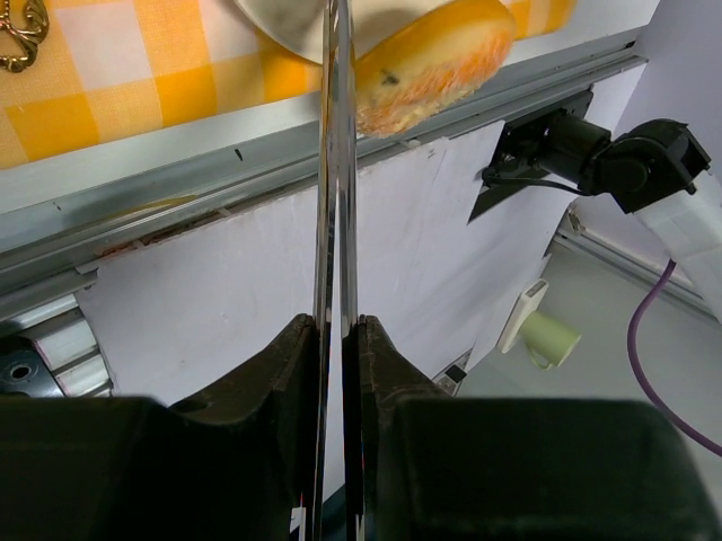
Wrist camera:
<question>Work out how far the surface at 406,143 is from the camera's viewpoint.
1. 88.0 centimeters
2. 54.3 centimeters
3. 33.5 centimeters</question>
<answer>3</answer>
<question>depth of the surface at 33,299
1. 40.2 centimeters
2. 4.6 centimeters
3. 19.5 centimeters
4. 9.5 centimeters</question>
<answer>3</answer>
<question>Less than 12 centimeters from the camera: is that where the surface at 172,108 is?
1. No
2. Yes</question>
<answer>1</answer>
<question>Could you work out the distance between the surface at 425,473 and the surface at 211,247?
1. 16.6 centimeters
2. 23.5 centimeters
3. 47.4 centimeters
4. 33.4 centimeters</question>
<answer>2</answer>
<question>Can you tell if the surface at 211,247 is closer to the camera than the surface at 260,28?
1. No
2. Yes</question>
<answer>1</answer>
